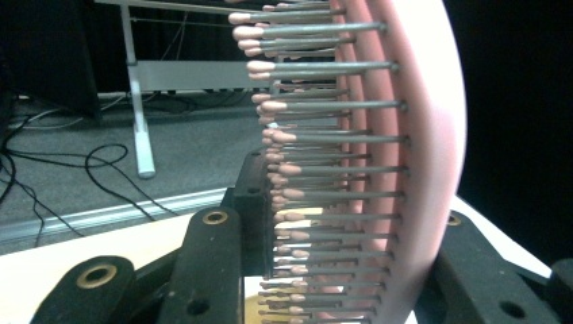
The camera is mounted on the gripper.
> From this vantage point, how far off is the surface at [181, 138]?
160 cm
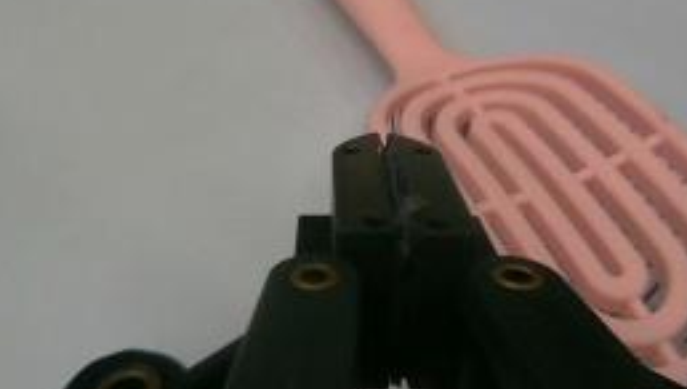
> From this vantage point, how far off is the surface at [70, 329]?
16 cm
